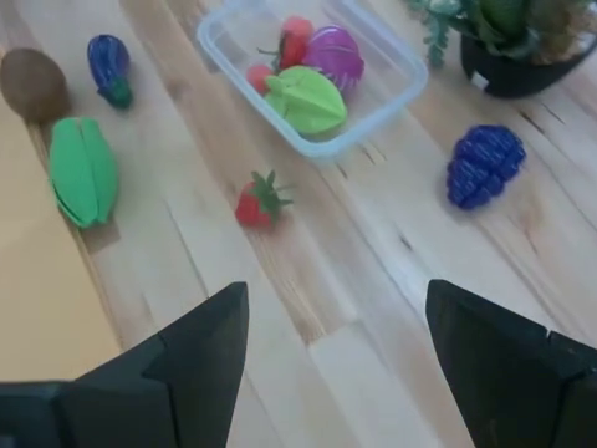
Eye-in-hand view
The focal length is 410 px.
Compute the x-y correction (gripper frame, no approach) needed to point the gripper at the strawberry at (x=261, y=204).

left 39 millimeters / down 34 millimeters

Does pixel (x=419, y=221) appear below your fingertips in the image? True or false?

false

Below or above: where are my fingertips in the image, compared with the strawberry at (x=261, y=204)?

below

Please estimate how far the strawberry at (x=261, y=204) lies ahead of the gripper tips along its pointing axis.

186 millimeters

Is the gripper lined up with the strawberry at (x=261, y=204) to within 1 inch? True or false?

false

